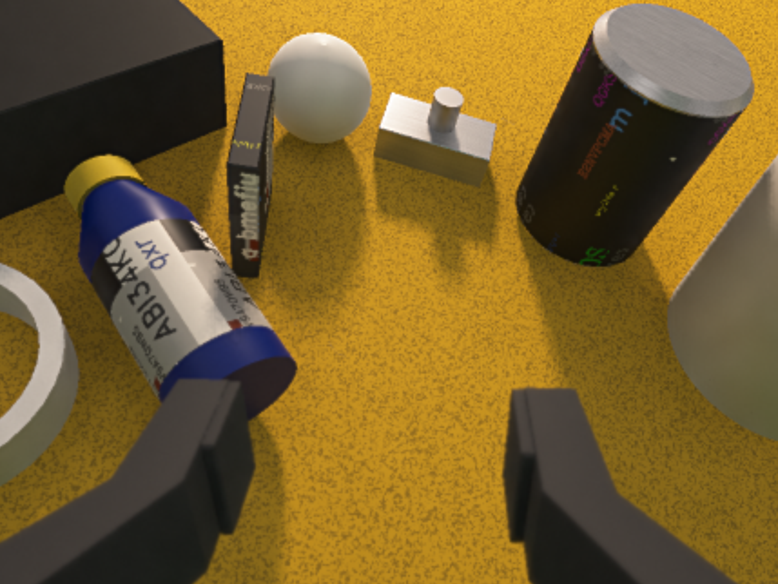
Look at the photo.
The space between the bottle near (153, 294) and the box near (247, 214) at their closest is 0.7 centimetres.
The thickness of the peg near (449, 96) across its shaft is 1.6 centimetres.
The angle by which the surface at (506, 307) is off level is 0°.
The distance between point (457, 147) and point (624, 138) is 9.9 centimetres.
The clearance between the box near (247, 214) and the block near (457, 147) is 6.3 centimetres.
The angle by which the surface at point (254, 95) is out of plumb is 90°.
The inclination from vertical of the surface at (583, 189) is 0°.
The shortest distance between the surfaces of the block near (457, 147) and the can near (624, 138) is 2.0 centimetres.
